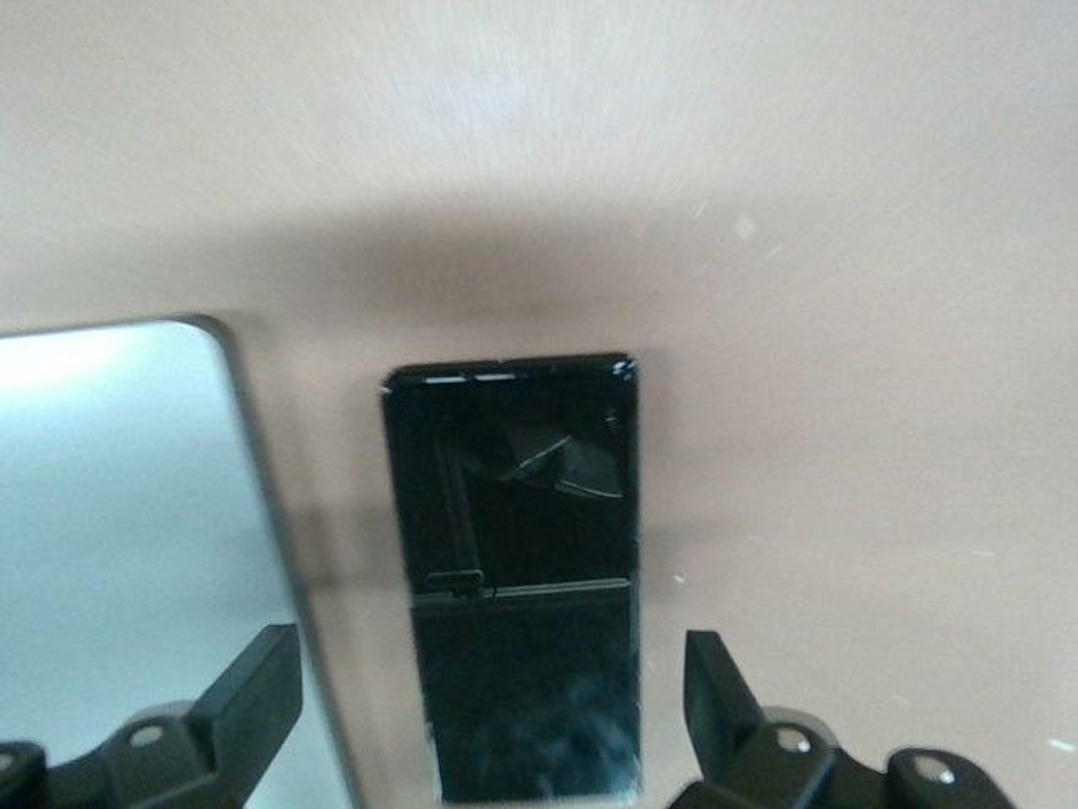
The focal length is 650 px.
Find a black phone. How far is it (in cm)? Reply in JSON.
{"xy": [511, 450], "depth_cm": 17.7}
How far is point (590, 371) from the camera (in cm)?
17.1
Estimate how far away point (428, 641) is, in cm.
19.9
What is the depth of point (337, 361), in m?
0.181
